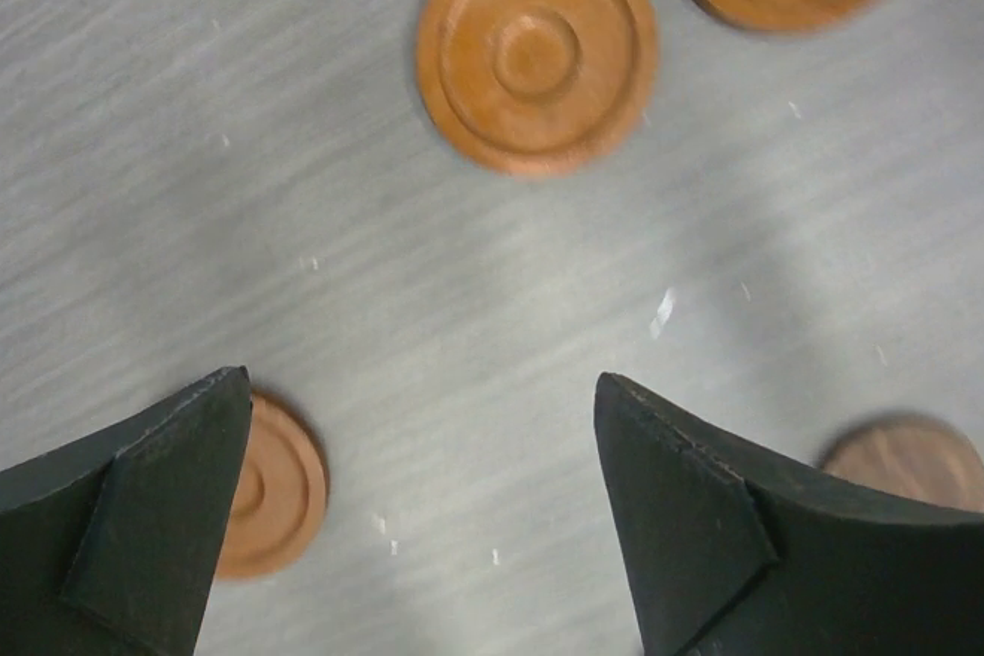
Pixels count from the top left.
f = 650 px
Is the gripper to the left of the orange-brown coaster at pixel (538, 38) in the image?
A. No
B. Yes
B
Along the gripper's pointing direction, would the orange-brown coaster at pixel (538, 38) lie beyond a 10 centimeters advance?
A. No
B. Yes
B
